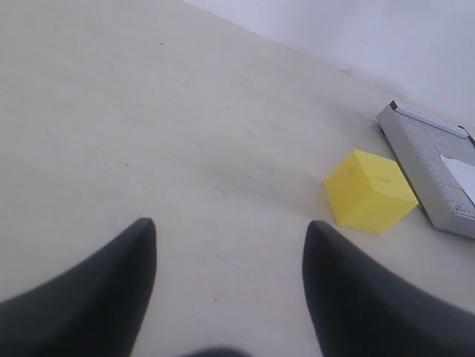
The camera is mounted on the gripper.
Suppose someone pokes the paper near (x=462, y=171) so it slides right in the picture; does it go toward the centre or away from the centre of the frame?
Away from the centre
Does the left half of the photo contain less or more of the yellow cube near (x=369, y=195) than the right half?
Less
